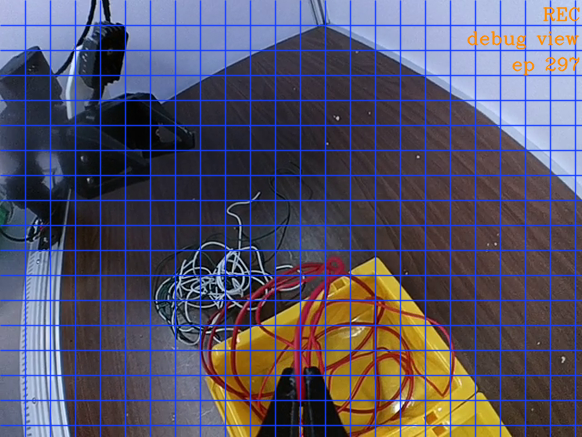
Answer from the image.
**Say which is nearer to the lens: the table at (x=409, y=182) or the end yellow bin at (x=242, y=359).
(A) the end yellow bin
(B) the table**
(A) the end yellow bin

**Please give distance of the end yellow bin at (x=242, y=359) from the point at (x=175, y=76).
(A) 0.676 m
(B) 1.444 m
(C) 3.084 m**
(A) 0.676 m

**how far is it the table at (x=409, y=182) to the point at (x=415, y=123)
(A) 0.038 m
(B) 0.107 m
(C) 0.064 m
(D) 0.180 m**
(B) 0.107 m

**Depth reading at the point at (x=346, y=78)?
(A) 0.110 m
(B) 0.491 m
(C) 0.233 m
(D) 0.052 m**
(B) 0.491 m

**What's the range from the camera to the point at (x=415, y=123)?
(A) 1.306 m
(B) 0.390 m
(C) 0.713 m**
(B) 0.390 m

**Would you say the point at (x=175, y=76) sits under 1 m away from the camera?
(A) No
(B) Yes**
(B) Yes

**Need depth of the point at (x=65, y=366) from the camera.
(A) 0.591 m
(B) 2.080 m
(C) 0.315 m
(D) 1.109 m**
(C) 0.315 m

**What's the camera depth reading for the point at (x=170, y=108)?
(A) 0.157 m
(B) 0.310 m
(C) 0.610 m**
(C) 0.610 m

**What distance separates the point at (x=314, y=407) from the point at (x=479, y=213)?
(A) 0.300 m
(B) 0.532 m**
(A) 0.300 m

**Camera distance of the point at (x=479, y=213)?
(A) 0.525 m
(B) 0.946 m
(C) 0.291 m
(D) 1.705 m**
(C) 0.291 m

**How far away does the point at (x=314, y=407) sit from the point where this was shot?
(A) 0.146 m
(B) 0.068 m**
(B) 0.068 m

